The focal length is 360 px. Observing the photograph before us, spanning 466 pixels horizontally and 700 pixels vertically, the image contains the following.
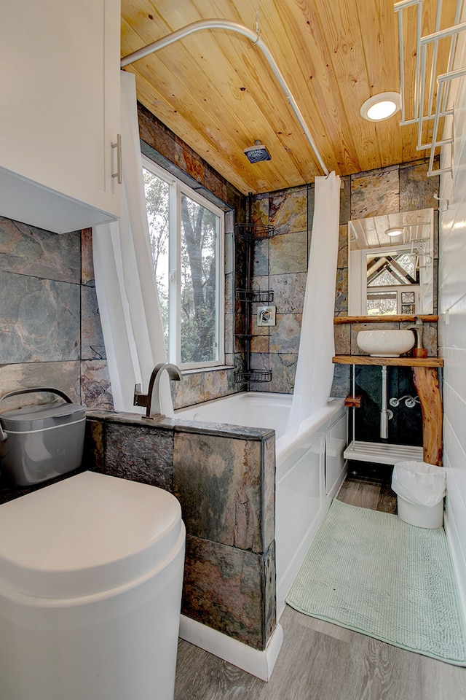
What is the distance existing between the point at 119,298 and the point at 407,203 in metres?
2.31

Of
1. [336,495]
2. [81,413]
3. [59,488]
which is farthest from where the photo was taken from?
[336,495]

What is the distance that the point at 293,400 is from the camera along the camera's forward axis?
7.72 ft

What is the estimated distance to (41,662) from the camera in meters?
0.71

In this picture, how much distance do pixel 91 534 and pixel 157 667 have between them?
1.16ft

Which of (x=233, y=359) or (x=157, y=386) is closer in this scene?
(x=157, y=386)

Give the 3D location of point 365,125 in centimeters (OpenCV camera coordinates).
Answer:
(83, -140, 223)

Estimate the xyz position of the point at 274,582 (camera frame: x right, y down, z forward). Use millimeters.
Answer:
(137, 774, 1183)

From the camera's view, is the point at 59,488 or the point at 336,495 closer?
the point at 59,488

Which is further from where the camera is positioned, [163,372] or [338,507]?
[338,507]

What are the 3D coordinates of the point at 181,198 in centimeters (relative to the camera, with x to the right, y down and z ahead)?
(-37, -108, 254)

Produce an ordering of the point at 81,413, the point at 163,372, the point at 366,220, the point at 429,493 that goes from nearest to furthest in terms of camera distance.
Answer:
the point at 81,413, the point at 163,372, the point at 429,493, the point at 366,220

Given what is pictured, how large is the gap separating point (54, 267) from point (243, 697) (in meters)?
1.60

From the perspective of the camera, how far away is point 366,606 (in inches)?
55.1

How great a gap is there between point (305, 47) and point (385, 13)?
349mm

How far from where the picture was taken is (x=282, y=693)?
106 centimetres

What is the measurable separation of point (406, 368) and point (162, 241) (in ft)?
6.53

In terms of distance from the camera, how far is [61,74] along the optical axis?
1018 millimetres

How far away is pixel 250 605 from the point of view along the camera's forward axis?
112 cm

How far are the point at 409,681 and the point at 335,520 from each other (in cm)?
95

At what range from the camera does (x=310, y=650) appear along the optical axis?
1214 millimetres

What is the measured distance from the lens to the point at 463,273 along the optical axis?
136cm

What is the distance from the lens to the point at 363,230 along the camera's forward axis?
2848 mm
